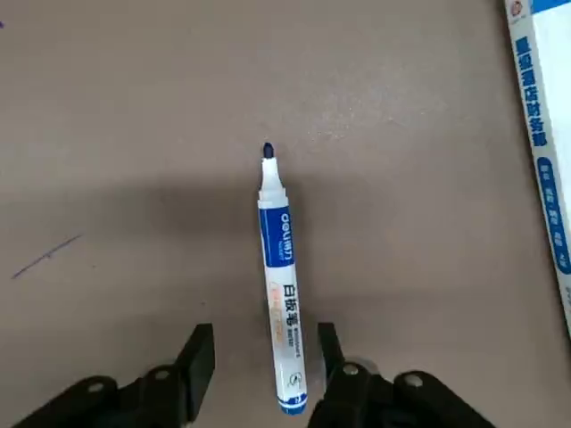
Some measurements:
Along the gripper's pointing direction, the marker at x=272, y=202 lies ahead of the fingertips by 0.010 m.
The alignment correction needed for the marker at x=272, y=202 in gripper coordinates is 0.002 m right and 0.060 m up.
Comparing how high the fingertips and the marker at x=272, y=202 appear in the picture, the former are lower.
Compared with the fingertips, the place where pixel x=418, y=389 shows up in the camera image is lower.
